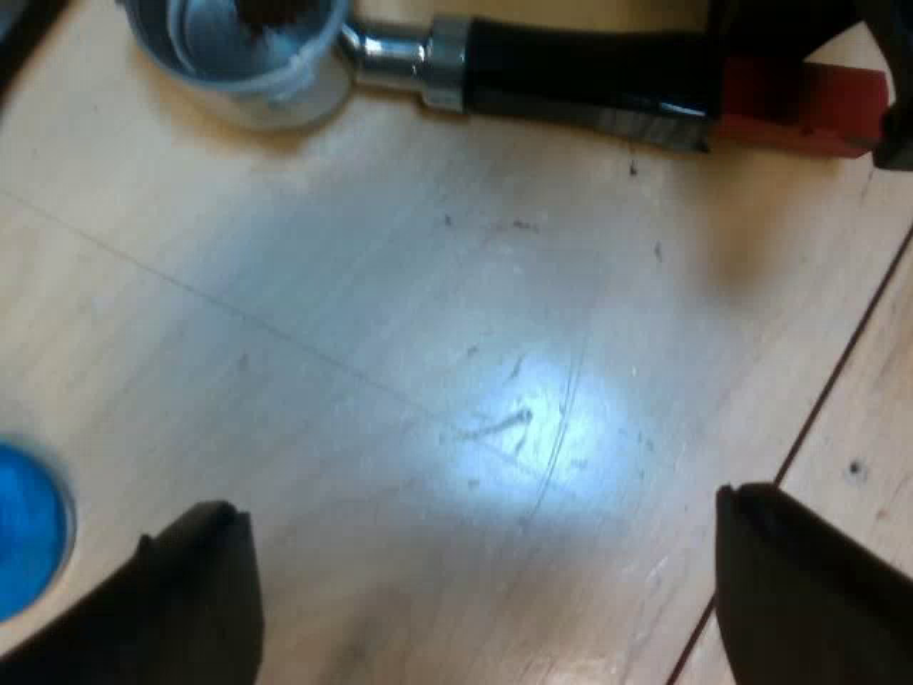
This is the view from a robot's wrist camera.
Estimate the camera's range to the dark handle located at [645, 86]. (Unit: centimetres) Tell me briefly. The dark handle located at [645, 86] has a depth from the camera of 24.1 cm.
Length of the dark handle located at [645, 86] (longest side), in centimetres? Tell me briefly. The object referred to as the dark handle located at [645, 86] is roughly 7.1 cm long.
